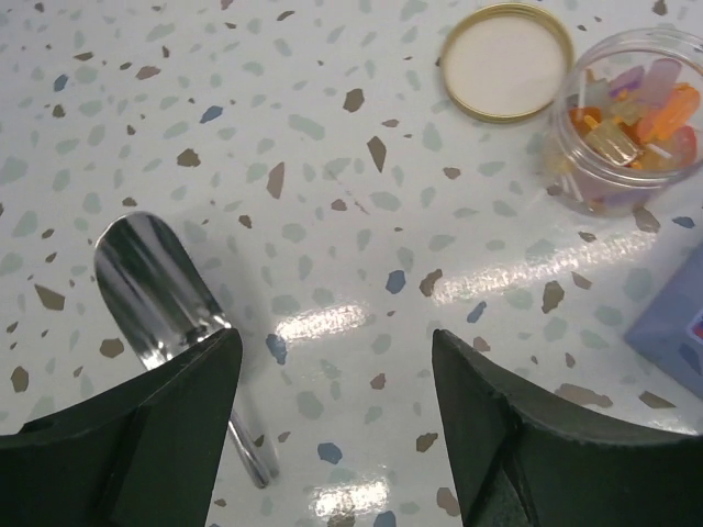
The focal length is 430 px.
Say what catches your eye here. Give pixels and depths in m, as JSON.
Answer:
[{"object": "metal scoop", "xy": [154, 291], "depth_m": 0.248}]

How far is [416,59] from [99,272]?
25.0 centimetres

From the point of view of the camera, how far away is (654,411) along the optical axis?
23.9 cm

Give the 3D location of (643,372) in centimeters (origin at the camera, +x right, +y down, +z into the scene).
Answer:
(16.3, 6.1, 24.3)

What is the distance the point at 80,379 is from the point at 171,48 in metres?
0.263

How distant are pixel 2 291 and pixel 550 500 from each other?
401 mm

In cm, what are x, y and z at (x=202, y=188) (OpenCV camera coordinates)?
(-11.4, -5.8, 31.3)

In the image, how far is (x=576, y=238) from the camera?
263 mm

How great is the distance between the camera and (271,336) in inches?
11.15

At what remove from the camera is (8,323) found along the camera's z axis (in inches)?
12.57

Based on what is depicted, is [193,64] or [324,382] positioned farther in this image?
[193,64]

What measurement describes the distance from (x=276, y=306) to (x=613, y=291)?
8.28 inches

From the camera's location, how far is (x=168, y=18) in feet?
1.144

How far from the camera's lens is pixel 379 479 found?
10.06 inches

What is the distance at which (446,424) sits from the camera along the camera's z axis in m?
0.127

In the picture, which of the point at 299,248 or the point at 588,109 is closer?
the point at 588,109

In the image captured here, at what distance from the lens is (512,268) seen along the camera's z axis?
10.47 inches

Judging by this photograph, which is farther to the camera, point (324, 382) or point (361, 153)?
point (361, 153)
